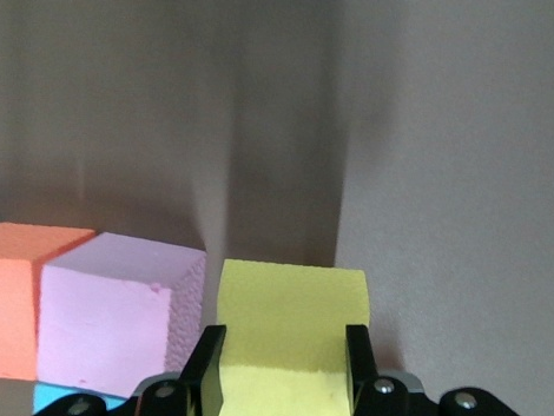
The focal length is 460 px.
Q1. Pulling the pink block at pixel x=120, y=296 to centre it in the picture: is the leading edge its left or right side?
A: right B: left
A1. A

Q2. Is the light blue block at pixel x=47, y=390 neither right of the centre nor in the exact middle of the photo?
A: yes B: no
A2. A

